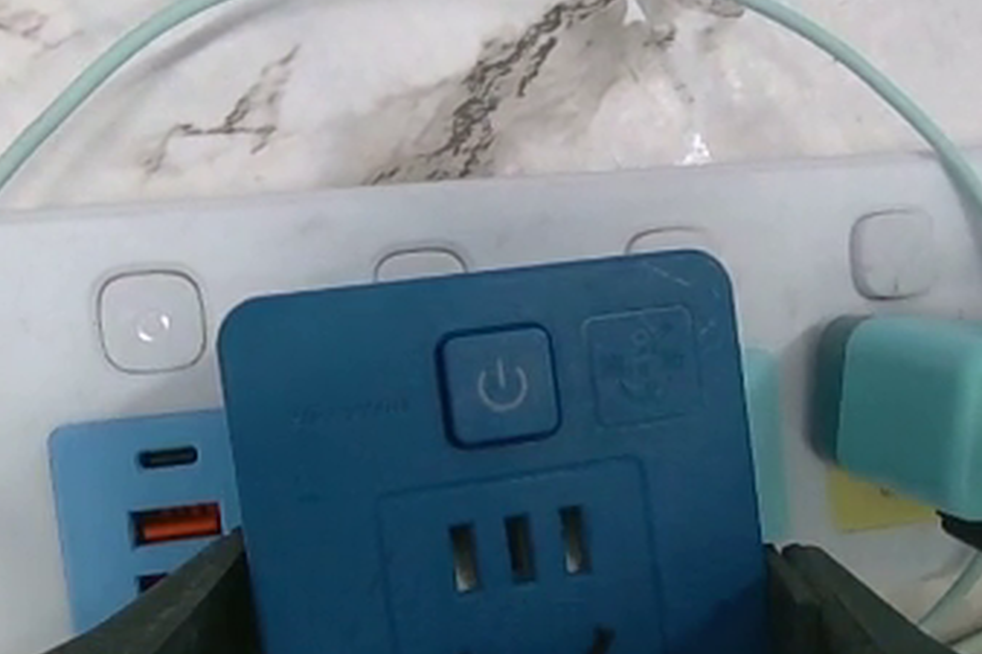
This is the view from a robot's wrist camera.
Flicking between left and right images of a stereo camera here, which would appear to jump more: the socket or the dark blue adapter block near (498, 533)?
the dark blue adapter block
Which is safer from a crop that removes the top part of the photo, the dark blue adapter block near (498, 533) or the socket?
the dark blue adapter block
